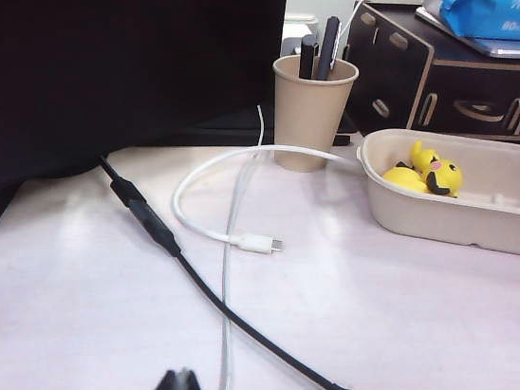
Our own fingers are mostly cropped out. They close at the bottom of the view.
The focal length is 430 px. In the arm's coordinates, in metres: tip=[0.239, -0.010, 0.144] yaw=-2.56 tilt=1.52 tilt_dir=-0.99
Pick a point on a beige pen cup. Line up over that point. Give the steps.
Beige pen cup: at (312, 98)
Where the gripper would land: below the picture
Offset right in the picture ≈ 0.082 m
Offset up in the picture ≈ 0.298 m
Picture right, in the arm's axes = (cos(yaw), sin(yaw)) = (cos(-2.56), sin(-2.56)) = (-0.836, -0.549)
Picture up, in the arm's axes = (-sin(yaw), cos(yaw)) = (0.549, -0.836)
Move = offset right × picture right + offset up × picture up = 0.082 × (-0.836, -0.549) + 0.298 × (0.549, -0.836) = (0.095, -0.294) m
Goal = tip + move = (0.239, -0.010) + (0.095, -0.294) = (0.334, -0.304) m
Distance to move = √(0.095² + (-0.294)²) = 0.309 m
Lined up before the move (within 0.02 m)? 0.309 ≥ 0.02, so no
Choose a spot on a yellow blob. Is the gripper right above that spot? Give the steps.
Yellow blob: at (405, 179)
Where the gripper would land: below the picture
Offset right in the picture ≈ 0.150 m
Offset up in the picture ≈ 0.238 m
Picture right, in the arm's axes = (cos(yaw), sin(yaw)) = (cos(-2.56), sin(-2.56)) = (-0.836, -0.549)
Picture up, in the arm's axes = (-sin(yaw), cos(yaw)) = (0.549, -0.836)
Move = offset right × picture right + offset up × picture up = 0.150 × (-0.836, -0.549) + 0.238 × (0.549, -0.836) = (0.005, -0.281) m
Goal = tip + move = (0.239, -0.010) + (0.005, -0.281) = (0.244, -0.291) m
Distance to move = √(0.005² + (-0.281)²) = 0.281 m
Lined up (within 0.02 m)? 0.281 ≥ 0.02, so no
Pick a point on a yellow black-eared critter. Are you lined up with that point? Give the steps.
Yellow black-eared critter: at (437, 172)
Where the gripper would land: below the picture
Offset right in the picture ≈ 0.175 m
Offset up in the picture ≈ 0.240 m
Picture right, in the arm's axes = (cos(yaw), sin(yaw)) = (cos(-2.56), sin(-2.56)) = (-0.836, -0.549)
Picture up, in the arm's axes = (-sin(yaw), cos(yaw)) = (0.549, -0.836)
Move = offset right × picture right + offset up × picture up = 0.175 × (-0.836, -0.549) + 0.240 × (0.549, -0.836) = (-0.015, -0.297) m
Goal = tip + move = (0.239, -0.010) + (-0.015, -0.297) = (0.224, -0.307) m
Distance to move = √((-0.015)² + (-0.297)²) = 0.297 m
Lined up (within 0.02 m)? 0.297 ≥ 0.02, so no
